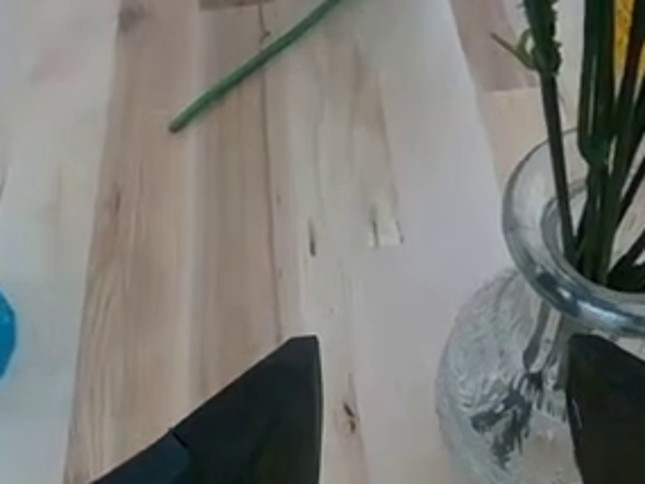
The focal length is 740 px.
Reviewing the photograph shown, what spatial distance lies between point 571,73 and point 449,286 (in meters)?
0.132

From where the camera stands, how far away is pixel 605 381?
0.088 meters

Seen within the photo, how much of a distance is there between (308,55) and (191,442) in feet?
1.043

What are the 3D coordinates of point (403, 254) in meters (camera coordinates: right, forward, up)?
(0.034, 0.299, -0.005)

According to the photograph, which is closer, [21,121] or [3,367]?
[3,367]

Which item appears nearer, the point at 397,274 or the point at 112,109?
the point at 397,274

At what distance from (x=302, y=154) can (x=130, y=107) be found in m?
0.093

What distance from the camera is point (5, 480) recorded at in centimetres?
26.6

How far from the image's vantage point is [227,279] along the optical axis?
30.2 cm

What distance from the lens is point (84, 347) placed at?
29.2 cm

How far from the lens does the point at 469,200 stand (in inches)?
12.18

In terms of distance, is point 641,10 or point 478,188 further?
point 478,188

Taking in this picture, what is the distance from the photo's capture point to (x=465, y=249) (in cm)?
29.6

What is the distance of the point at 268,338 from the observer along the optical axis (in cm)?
28.5

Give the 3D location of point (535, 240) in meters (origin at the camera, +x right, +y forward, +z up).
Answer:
(0.044, 0.149, 0.000)

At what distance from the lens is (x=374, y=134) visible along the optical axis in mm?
336

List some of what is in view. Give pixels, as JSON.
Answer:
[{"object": "clear vase", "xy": [514, 390]}]

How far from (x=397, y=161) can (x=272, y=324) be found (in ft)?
0.307
